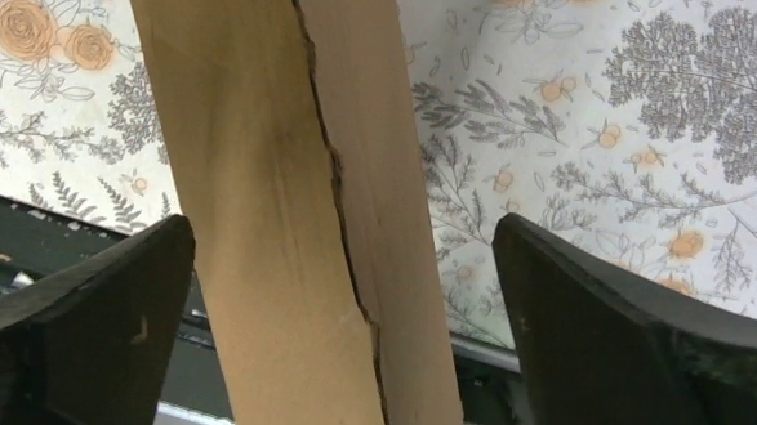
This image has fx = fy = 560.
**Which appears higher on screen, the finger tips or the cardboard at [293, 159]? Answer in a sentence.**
In the shot, the cardboard at [293, 159] appears higher than the finger tips.

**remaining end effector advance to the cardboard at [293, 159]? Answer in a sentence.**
For the fingertips to be even with the cardboard at [293, 159], the arm must advance 1.5 centimeters.

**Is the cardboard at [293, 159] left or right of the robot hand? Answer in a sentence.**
The cardboard at [293, 159] lies to the gripper's left.

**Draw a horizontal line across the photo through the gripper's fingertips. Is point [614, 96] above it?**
Yes.

